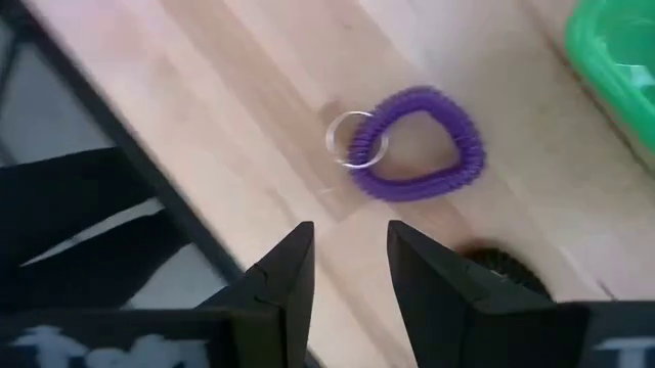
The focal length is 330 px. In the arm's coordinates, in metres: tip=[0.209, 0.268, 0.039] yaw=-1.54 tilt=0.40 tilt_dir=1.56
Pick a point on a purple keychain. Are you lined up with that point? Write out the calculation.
Purple keychain: at (416, 154)
Spot straight below the gripper: (387, 194)
Error right in the picture: about 0.011 m
Error up in the picture: about 0.018 m
Picture right, in the arm's axes = (cos(yaw), sin(yaw)) = (cos(-1.54), sin(-1.54)) = (0.031, -1.000)
Picture up, in the arm's axes = (-sin(yaw), cos(yaw)) = (1.000, 0.031)
Move = error right * picture right + error up * picture up = 0.011 * (0.031, -1.000) + 0.018 * (1.000, 0.031) = (0.018, -0.010) m
New position = tip + move = (0.209, 0.268) + (0.018, -0.010) = (0.227, 0.258) m
Length of the move = sqrt(0.018^2 + (-0.010)^2) = 0.021 m
Lined up (within 0.02 m)? 0.021 >= 0.02, so no
